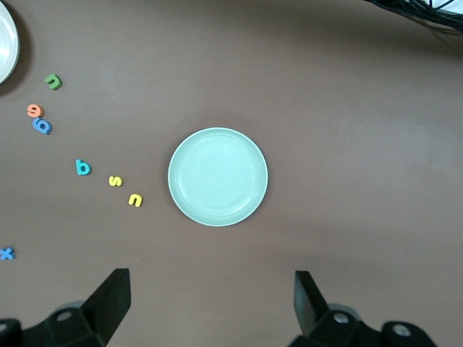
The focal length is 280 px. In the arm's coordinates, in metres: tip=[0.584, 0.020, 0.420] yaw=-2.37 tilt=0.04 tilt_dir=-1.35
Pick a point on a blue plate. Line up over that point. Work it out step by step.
Blue plate: pixel (218, 177)
Spot straight below the gripper: (222, 186)
Error right in the picture: about -0.008 m
Error up in the picture: about 0.019 m
Picture right, in the arm's axes = (cos(yaw), sin(yaw)) = (cos(-2.37), sin(-2.37)) = (-0.717, -0.697)
Picture up, in the arm's axes = (-sin(yaw), cos(yaw)) = (0.697, -0.717)
Move = error right * picture right + error up * picture up = -0.008 * (-0.717, -0.697) + 0.019 * (0.697, -0.717) = (0.019, -0.008) m
New position = tip + move = (0.584, 0.020) + (0.019, -0.008) = (0.603, 0.012) m
Length of the move = sqrt(0.019^2 + (-0.008)^2) = 0.021 m
Lined up already (within 0.02 m)? 0.021 >= 0.02, so no
